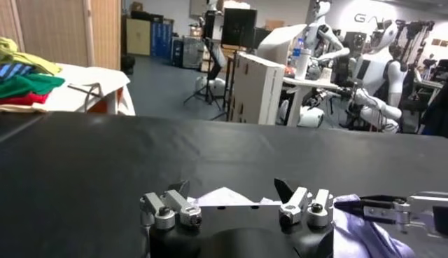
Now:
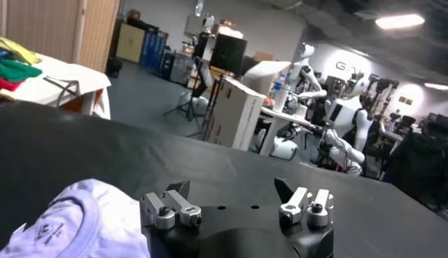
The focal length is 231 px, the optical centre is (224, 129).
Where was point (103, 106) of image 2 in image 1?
[126, 103]
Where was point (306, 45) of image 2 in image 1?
[321, 2]
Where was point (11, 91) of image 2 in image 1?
[42, 104]
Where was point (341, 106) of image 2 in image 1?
[368, 62]
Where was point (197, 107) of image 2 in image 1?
[215, 89]
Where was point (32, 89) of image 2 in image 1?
[60, 98]
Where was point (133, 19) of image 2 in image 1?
[136, 12]
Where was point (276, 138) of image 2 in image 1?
[301, 107]
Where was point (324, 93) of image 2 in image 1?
[347, 51]
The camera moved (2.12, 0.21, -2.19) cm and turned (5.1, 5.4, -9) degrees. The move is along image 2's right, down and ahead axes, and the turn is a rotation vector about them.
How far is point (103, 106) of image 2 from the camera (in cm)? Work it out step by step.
Match in image 1: (126, 103)
Lens distortion: small
Corrected for the turn = (126, 103) rotated by (-5.1, -5.4, 9) degrees = (104, 106)
Disparity in x = 104 − 103 = 1 px, too small to triangulate
Estimated depth ≈ 111.6 cm
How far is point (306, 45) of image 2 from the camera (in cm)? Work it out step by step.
Match in image 1: (321, 2)
Lens distortion: small
Corrected for the turn = (321, 2) rotated by (-5.1, -5.4, 9) degrees = (309, 45)
Disparity in x = 309 − 306 = 3 px, too small to triangulate
Estimated depth ≈ 281.2 cm
